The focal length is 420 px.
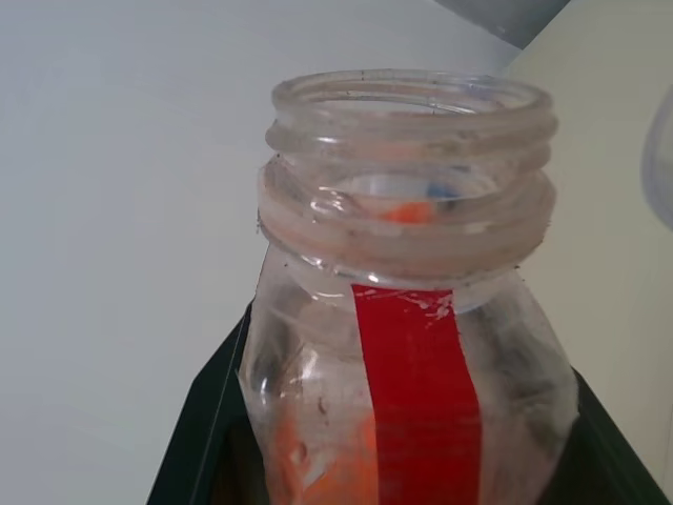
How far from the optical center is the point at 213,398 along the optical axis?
0.066 metres

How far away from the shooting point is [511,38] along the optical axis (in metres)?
0.781

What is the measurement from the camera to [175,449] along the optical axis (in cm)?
6.0

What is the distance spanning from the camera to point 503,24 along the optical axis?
767 mm

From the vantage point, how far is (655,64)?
0.358m
